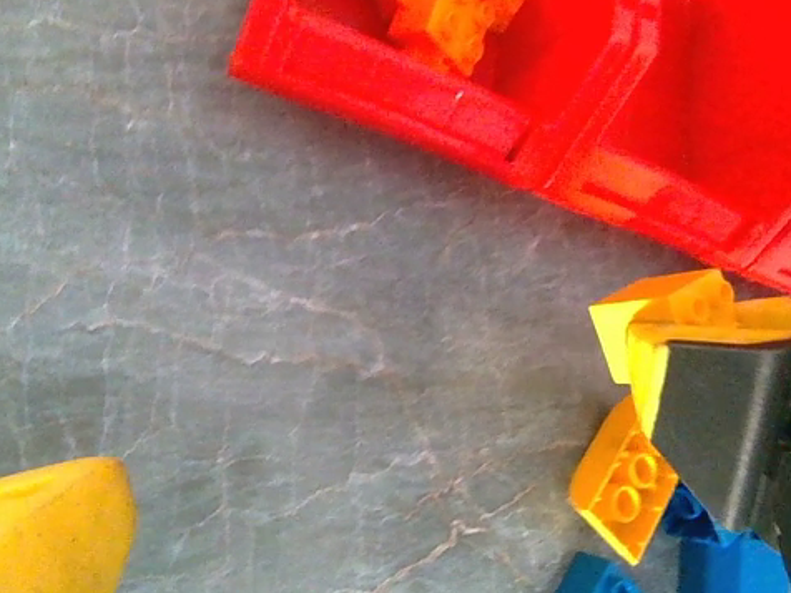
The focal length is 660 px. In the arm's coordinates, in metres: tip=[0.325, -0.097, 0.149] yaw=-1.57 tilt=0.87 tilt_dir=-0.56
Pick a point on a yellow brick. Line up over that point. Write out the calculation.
Yellow brick: pixel (665, 316)
Going straight down, the gripper lands at: (225, 451)
Error right in the image ≈ 0.138 m
Error up in the image ≈ 0.044 m
Image right, in the arm's axes = (cos(yaw), sin(yaw)) = (cos(-1.57), sin(-1.57)) = (0.001, -1.000)
Image up, in the arm's axes = (-sin(yaw), cos(yaw)) = (1.000, 0.001)
Move = error right × image right + error up × image up = 0.138 × (0.001, -1.000) + 0.044 × (1.000, 0.001) = (0.044, -0.138) m
New position = tip + move = (0.325, -0.097) + (0.044, -0.138) = (0.369, -0.235) m
Distance to move = √(0.044² + (-0.138)²) = 0.145 m
Lined up to begin with (within 0.02 m)? 0.145 ≥ 0.02, so no
